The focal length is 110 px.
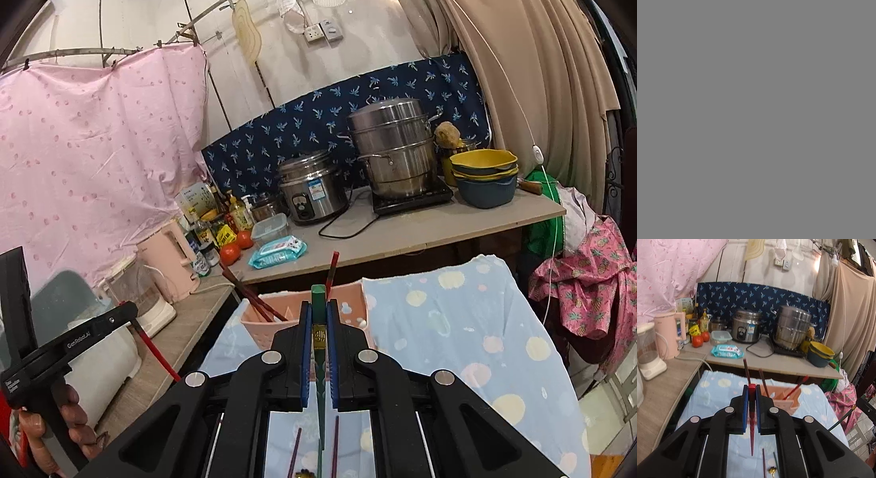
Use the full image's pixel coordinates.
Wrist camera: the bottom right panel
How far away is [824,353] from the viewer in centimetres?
72.7

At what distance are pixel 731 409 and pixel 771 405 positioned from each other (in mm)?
33

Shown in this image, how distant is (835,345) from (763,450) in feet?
4.15

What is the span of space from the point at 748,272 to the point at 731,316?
20.91 inches

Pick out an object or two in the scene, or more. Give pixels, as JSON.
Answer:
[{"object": "red chopstick", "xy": [752, 422]}]

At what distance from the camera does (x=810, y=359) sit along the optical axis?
84.1 centimetres

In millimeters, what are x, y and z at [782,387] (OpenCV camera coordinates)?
(87, 97, 359)

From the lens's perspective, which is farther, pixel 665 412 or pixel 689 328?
pixel 689 328

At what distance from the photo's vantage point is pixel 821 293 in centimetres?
95.1

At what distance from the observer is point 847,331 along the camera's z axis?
3.119 ft

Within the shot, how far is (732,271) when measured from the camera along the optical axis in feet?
3.00

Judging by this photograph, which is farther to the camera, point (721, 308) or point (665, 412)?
point (721, 308)

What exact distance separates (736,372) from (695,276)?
3.044 ft

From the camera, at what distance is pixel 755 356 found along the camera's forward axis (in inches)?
30.09

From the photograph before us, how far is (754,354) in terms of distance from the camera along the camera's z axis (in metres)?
0.78

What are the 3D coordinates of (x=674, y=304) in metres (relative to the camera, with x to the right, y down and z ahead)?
(-0.695, -0.464, 0.696)

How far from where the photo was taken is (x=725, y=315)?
1085 millimetres

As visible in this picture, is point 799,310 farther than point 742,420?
Yes
